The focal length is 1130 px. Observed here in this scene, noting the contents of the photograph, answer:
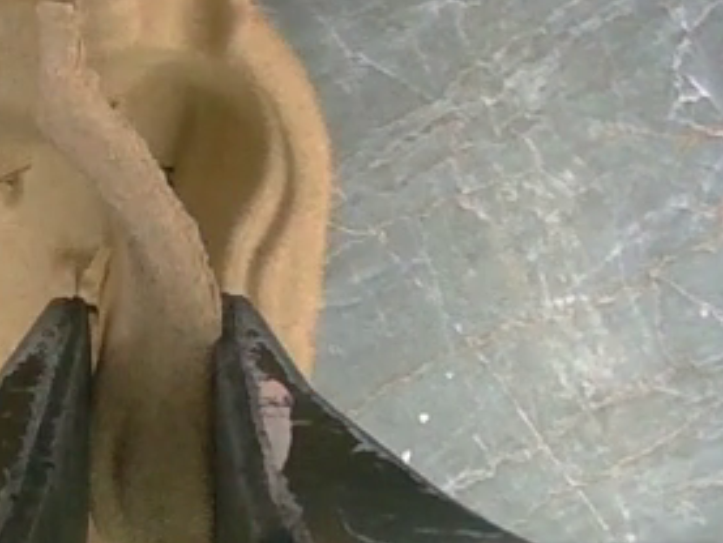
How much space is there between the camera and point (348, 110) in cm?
26.5

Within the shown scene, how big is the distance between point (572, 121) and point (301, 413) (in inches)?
7.15

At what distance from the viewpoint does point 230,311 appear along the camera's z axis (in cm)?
13.6

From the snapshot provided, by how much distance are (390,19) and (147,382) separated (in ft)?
0.494

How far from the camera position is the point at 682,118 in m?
0.275

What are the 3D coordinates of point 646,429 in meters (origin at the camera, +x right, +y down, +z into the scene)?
(0.068, 0.038, 0.297)

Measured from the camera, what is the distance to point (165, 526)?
136mm

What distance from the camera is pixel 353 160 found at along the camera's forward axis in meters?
0.268

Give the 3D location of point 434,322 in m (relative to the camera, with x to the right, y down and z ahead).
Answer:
(0.016, 0.012, 0.283)

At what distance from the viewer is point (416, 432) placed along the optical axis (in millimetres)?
290

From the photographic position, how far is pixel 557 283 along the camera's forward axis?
0.283m

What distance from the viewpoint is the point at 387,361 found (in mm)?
284

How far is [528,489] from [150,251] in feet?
0.633

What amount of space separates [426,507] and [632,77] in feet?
0.665

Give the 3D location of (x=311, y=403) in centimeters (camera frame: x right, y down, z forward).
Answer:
(-0.5, 1.2, 10.8)

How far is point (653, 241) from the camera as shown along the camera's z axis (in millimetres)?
283

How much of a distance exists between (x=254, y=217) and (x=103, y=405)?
4.2 cm
